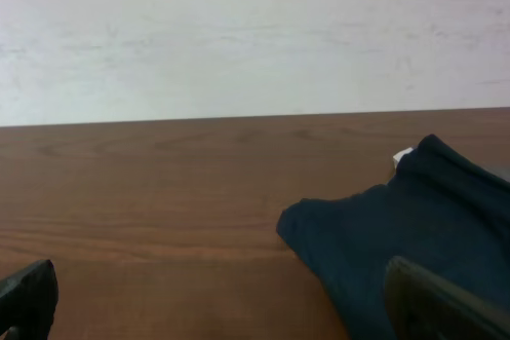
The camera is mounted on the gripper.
* **the navy garment seen at x=452, y=218 z-depth:** 12.4 inches
* **the navy garment seen at x=452, y=218 horizontal side vs hand:** right
